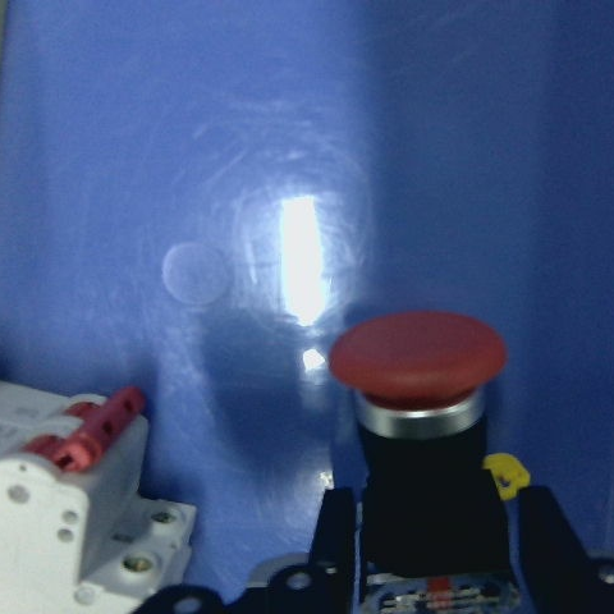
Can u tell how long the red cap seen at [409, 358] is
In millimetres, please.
40 mm.

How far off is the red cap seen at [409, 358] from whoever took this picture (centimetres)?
13.1 cm.

